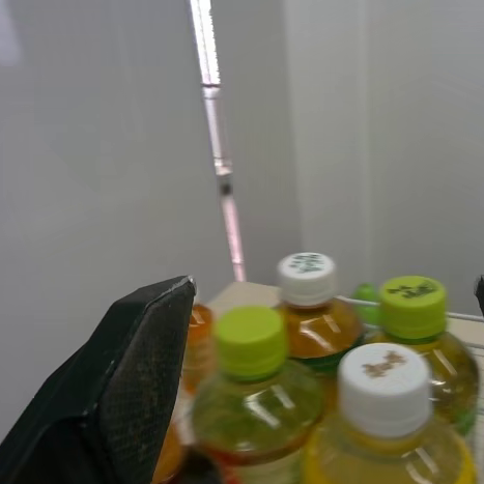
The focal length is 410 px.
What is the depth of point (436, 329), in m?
0.201
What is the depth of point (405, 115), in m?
0.821
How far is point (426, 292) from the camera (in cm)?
20.6
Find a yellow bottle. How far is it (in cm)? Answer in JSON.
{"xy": [380, 448], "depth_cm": 13.7}
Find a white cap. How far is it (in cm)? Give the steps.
Position in the image: (383, 377)
Endpoints: (339, 390), (430, 390)
Span in pixels = 430 − 339 = 91 px
Physical span ≈ 3.1 cm
Distance = focal length × physical span / span in pixels = 410 × 3.1 / 91 = 14.0 cm
